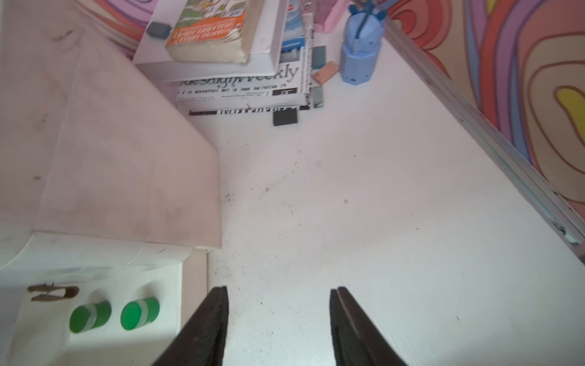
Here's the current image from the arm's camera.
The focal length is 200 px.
Q1. How far to go forward till I'm level with the green can @ (141, 310)?
[A] 7.4 centimeters
[B] 12.0 centimeters
A1. [B] 12.0 centimeters

Q2. In this wrist-cam shot, is the green can @ (141, 310) right of the fingers?
[A] Yes
[B] No
A2. [B] No

